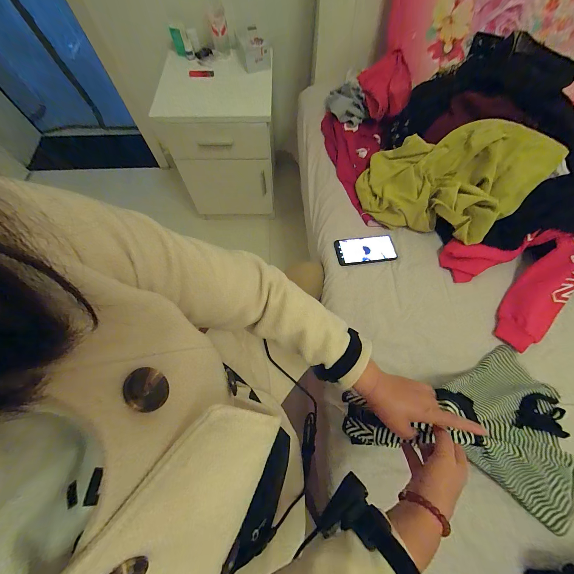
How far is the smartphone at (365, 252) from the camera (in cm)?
70.3
